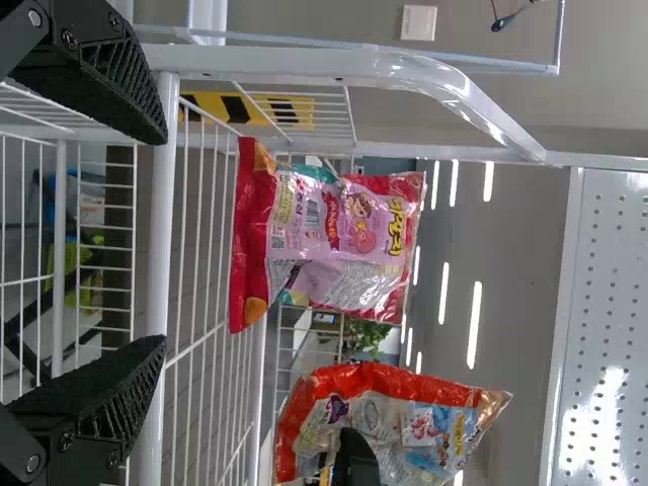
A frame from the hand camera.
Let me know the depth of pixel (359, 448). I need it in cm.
35.6 cm

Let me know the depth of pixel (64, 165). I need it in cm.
50.2 cm

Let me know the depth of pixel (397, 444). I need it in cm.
36.9 cm

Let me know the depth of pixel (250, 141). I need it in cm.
35.0 cm

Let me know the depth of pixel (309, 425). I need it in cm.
37.6 cm

